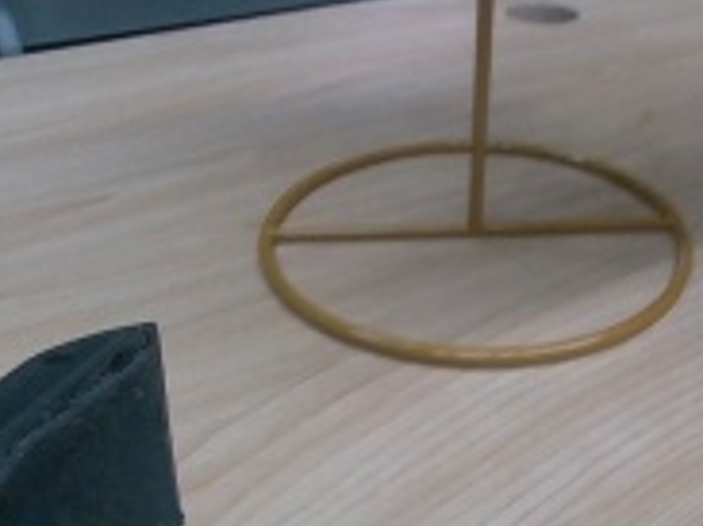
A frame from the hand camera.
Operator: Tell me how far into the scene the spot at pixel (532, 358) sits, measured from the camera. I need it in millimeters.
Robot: approx. 248mm
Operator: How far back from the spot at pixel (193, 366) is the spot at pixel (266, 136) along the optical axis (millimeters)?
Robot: approx. 147mm
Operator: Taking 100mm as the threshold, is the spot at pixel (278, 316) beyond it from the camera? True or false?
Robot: true
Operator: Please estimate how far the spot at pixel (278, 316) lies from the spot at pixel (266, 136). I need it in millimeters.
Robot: approx. 150mm
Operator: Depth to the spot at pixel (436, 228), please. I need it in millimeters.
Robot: approx. 317mm
